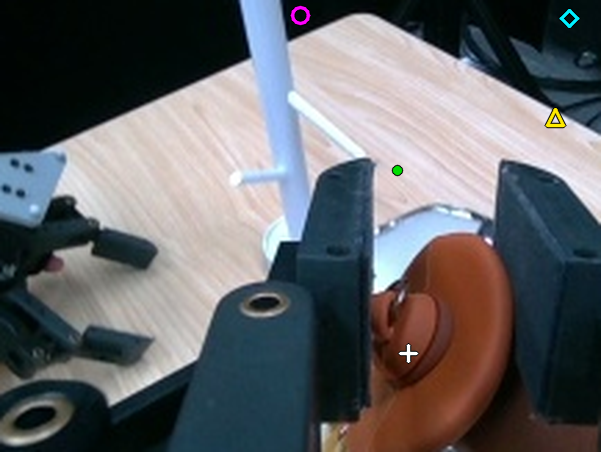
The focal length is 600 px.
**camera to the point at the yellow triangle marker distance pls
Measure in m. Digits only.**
0.501

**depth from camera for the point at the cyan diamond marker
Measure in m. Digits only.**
1.498

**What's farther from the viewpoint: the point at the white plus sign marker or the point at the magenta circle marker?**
point at the magenta circle marker

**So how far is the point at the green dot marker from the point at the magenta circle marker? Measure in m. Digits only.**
0.876

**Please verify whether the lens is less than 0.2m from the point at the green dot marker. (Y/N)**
N.

